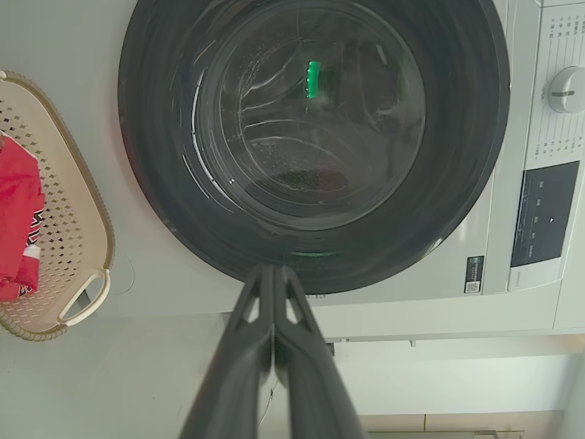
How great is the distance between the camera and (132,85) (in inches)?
15.30

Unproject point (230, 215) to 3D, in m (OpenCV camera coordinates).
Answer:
(-0.079, -0.005, 0.471)

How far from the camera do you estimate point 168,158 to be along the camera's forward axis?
1.407 ft

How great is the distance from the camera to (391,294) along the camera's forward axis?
1.707 feet

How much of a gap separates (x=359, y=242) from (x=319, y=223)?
0.189ft

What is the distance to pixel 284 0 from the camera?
377mm

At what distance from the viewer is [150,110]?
0.402m

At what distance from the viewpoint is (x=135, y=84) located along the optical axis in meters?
0.388

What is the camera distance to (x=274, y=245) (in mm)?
486

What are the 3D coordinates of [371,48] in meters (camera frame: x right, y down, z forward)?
(0.086, -0.186, 0.404)

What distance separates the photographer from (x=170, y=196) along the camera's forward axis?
44.8 centimetres

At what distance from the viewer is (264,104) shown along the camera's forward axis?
454mm

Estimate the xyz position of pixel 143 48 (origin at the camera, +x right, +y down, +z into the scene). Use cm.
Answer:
(-15.2, -17.5, 37.0)

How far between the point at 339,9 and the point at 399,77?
0.096 metres

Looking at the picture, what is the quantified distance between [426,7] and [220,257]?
1.181 ft
